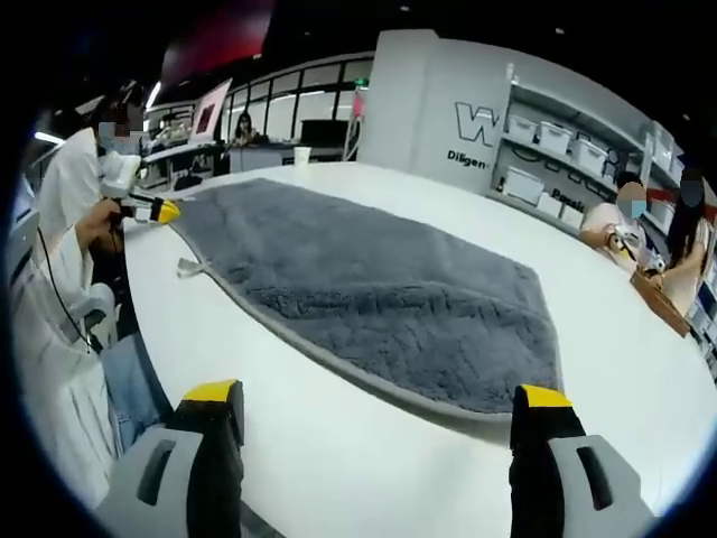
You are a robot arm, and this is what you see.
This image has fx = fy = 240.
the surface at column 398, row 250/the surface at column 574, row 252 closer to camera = The surface at column 398, row 250.
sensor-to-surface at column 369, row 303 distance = 20.2 cm.
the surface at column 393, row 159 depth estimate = 261.6 cm.
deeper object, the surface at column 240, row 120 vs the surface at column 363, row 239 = The surface at column 240, row 120.
